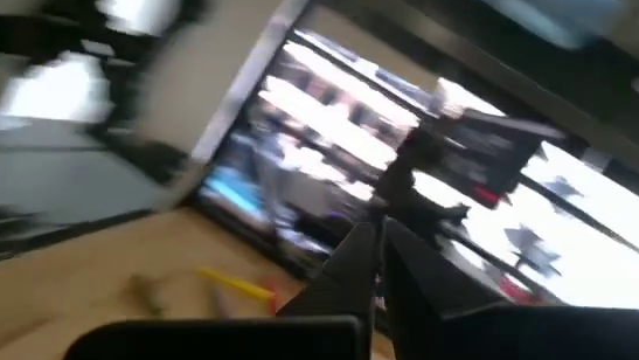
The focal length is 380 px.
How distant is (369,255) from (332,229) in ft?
3.21

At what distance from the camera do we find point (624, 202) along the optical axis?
2980mm

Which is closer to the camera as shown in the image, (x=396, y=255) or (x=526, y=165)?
(x=396, y=255)

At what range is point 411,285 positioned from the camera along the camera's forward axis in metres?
0.07

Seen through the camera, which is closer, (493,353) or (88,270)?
(493,353)

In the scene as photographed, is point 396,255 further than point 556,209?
No

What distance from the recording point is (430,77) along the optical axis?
10.148ft

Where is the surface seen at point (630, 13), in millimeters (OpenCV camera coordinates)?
(2016, -1080, 2302)

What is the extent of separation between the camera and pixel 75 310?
1.325 ft

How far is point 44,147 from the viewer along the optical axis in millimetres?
676

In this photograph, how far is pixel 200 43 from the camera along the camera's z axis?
262.0 centimetres

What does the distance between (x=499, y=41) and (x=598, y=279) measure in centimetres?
217.8

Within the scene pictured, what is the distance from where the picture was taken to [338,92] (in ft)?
10.56

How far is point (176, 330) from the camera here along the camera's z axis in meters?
0.04

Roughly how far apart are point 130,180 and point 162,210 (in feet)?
0.35

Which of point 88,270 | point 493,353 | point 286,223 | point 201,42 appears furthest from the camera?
point 201,42

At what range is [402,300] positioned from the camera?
7.5 cm

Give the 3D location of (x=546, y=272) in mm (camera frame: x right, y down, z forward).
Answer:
(1962, 805, 3168)

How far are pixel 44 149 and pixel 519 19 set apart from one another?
9.583 feet

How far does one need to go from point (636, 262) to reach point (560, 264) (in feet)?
1.94

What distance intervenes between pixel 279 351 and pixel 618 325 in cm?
3.1

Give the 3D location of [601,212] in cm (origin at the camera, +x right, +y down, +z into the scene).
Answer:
(235.5, 27.0, 302.3)

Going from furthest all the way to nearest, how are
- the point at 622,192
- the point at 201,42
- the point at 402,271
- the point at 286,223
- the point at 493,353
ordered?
1. the point at 622,192
2. the point at 201,42
3. the point at 286,223
4. the point at 402,271
5. the point at 493,353
